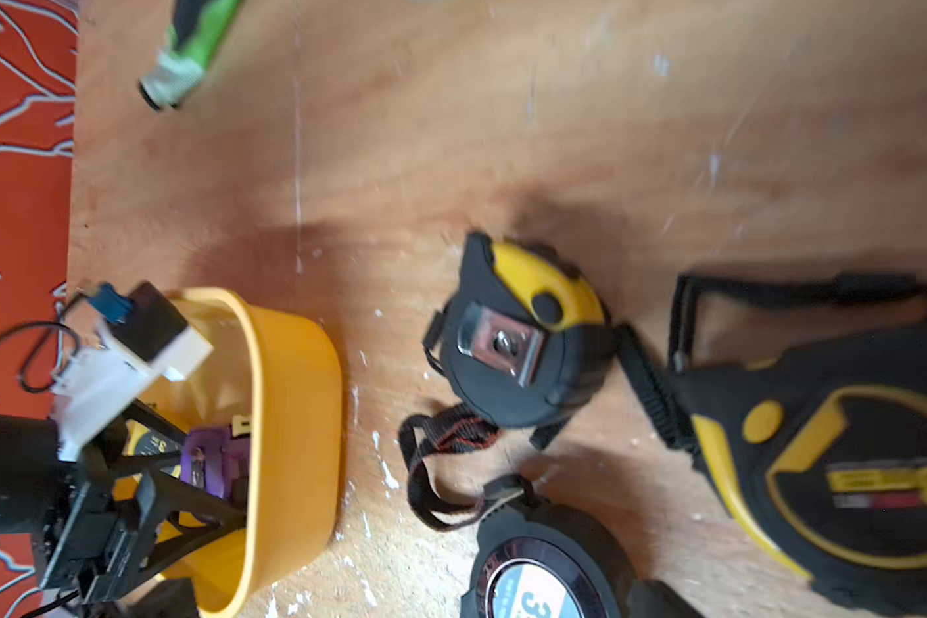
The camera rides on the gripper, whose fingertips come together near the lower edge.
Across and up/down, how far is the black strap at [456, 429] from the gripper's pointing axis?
right by 0.015 metres; down by 0.025 metres

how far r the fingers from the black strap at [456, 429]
0.100 metres

